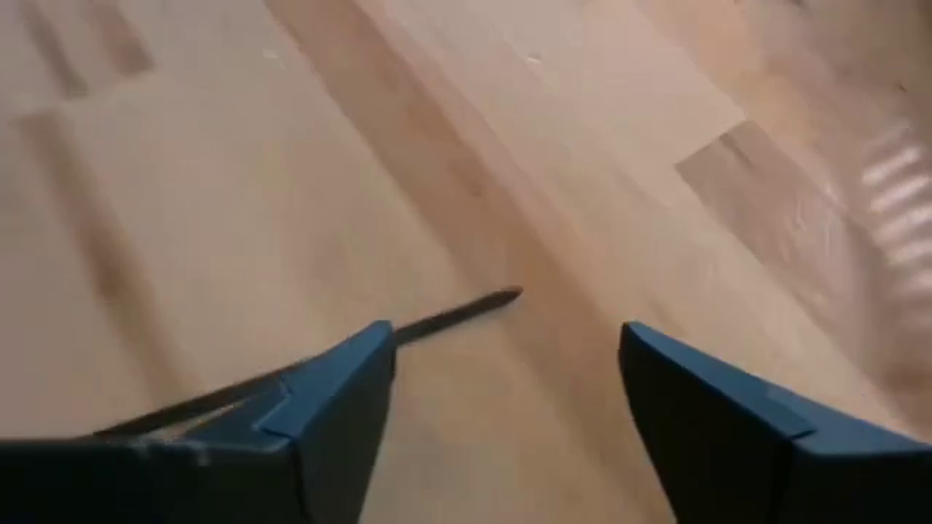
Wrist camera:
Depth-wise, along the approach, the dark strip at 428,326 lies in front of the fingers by 2.7 cm.
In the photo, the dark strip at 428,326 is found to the left of the gripper.
